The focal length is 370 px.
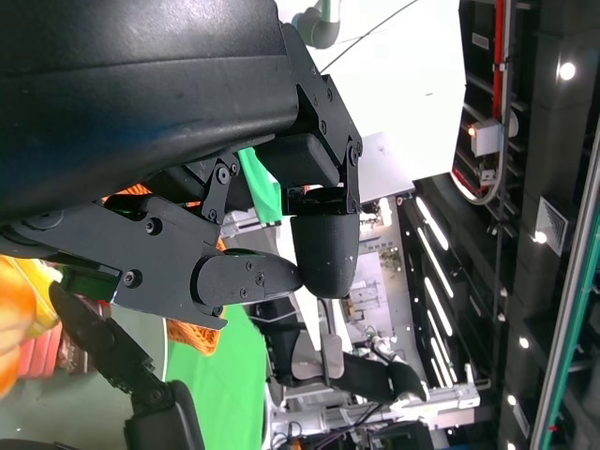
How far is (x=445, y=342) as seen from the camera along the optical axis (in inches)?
241.50

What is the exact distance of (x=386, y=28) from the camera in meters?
1.732

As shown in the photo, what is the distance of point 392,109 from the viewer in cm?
209.6

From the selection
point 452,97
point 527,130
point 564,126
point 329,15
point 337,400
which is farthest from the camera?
point 527,130

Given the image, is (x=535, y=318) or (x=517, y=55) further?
(x=535, y=318)

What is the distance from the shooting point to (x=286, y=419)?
2581 mm

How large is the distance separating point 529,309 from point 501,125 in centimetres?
240.2

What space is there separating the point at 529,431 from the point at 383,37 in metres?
5.902

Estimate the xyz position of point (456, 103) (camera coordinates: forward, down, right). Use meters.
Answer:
(2.137, -0.718, 0.879)

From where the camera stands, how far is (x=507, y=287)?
508.4cm

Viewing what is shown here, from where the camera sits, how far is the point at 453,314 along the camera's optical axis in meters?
6.140

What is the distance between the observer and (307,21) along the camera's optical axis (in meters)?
1.404

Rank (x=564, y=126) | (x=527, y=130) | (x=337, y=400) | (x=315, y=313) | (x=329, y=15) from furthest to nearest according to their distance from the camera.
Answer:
(x=527, y=130) → (x=564, y=126) → (x=337, y=400) → (x=315, y=313) → (x=329, y=15)

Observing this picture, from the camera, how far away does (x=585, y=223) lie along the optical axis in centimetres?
305.8

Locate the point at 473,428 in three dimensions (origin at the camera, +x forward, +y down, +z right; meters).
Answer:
(5.800, 3.256, 2.686)

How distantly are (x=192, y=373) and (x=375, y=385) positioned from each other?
5.832ft

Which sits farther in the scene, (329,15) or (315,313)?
(315,313)

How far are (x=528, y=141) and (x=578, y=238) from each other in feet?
4.106

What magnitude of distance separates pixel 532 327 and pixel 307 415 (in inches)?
142.89

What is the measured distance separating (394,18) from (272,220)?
1.232 m

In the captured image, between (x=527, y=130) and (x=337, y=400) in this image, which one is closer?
(x=337, y=400)

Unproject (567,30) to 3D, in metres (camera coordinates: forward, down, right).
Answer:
(2.939, -1.589, 2.124)

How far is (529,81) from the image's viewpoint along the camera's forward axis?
3833 millimetres
